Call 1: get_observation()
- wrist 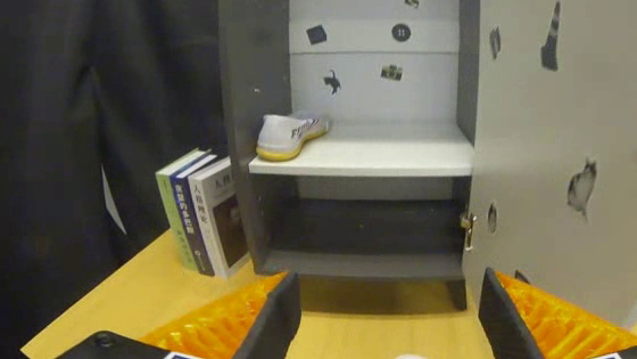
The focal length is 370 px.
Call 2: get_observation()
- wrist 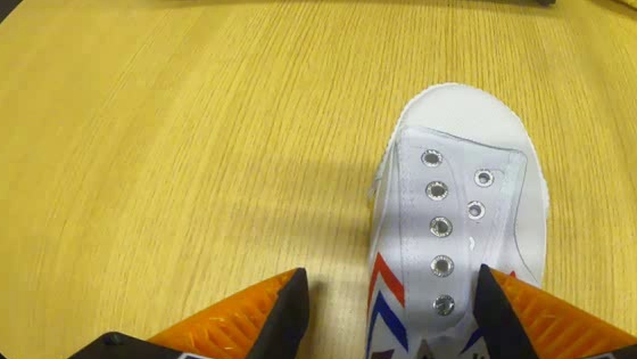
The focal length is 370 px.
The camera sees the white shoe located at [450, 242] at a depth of 13.8 centimeters.
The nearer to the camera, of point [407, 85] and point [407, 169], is point [407, 169].
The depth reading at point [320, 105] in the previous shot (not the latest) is 78.1 centimeters.
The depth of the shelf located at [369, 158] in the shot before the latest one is 55.1 centimeters.
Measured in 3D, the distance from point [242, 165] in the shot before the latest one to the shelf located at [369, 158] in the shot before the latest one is 18.8 centimeters.
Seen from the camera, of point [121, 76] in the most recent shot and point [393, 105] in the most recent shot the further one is point [121, 76] in the most recent shot.
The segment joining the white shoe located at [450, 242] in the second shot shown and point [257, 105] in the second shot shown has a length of 16.6 centimeters.
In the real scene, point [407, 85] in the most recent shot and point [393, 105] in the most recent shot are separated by 2.1 centimeters, point to point.
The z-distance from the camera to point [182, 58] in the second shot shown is 28.2 centimeters.
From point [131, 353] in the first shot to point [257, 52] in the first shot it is 55.6 centimeters.
